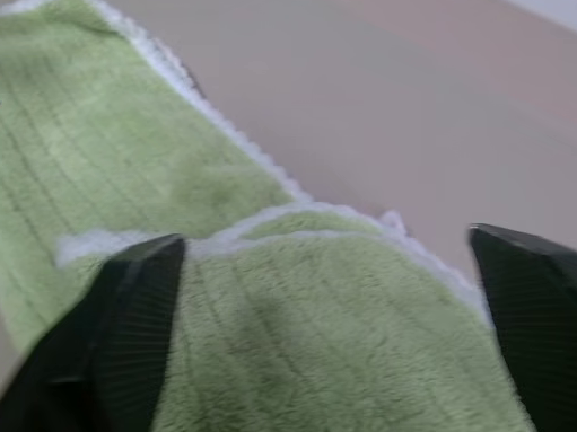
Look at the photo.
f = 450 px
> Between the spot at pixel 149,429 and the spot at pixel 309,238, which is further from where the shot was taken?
The spot at pixel 309,238.
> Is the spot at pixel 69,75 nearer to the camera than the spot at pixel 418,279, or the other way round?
The spot at pixel 418,279.
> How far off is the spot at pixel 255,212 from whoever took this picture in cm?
Around 18.5 centimeters.
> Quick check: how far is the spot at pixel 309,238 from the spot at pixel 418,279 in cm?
Around 3.9 centimeters.
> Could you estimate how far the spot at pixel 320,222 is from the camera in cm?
Around 16.6 centimeters.
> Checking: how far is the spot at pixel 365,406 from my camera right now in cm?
Around 11.6 centimeters.
